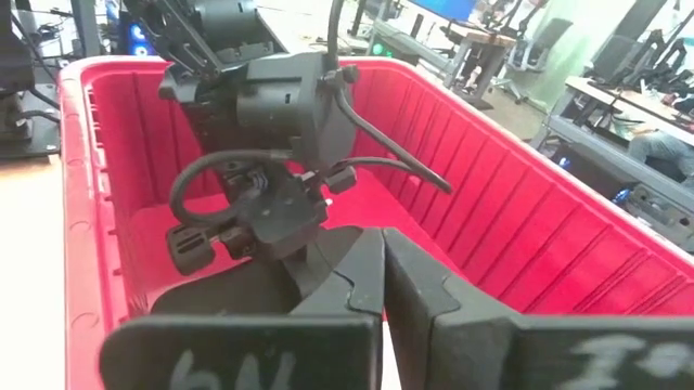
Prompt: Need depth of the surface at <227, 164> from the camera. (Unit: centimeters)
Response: 29 cm

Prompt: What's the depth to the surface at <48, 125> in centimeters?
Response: 53 cm

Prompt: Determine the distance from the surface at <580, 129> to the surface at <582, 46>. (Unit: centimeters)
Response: 224 cm

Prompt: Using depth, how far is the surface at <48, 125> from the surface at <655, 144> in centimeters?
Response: 358 cm

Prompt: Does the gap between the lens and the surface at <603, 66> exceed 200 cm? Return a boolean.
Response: True

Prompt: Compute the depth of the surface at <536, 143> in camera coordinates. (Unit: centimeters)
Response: 270 cm

